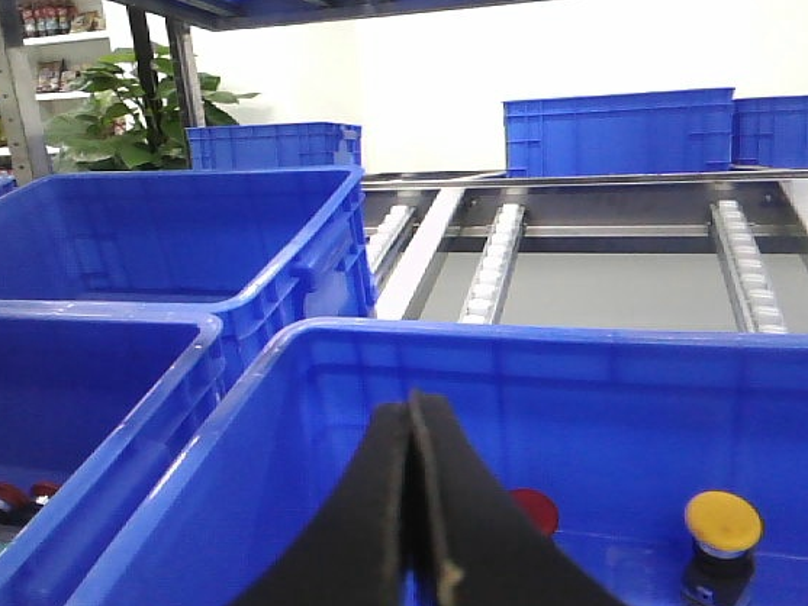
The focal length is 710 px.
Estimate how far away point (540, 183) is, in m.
1.10
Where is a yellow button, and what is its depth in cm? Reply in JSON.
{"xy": [723, 521], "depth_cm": 40.0}
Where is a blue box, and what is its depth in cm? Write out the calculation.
Location: (654, 131)
Edges: (507, 139), (732, 129)
Size in the image = sqrt((732 - 507)^2 + (139 - 129)^2) = 225 px
Actual size ≈ 42.1 cm
Distance from the camera = focal length * actual size / size in the image = 710 * 42.1 / 225 = 132.8 cm
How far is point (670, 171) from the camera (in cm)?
140.2
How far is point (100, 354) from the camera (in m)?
0.54
